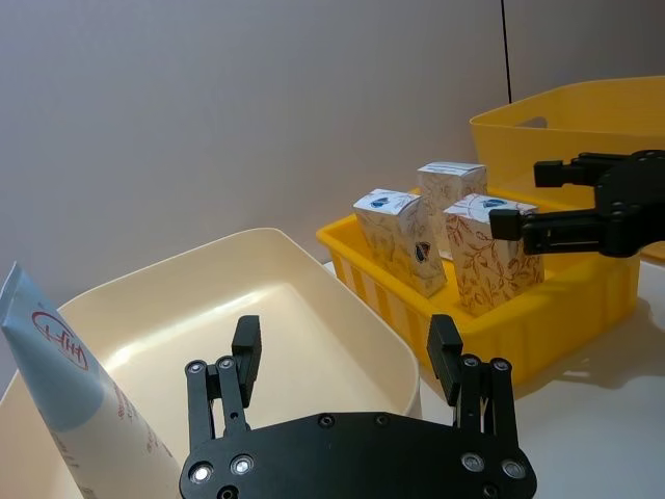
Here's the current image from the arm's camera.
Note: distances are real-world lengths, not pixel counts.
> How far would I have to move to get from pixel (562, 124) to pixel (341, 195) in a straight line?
34 cm
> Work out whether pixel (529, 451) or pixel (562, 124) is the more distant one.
Pixel (562, 124) is the farther one.
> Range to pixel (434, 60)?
It's roughly 51 cm from the lens.
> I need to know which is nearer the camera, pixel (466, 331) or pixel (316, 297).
That would be pixel (466, 331).
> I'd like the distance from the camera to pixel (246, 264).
Its depth is about 48 cm.
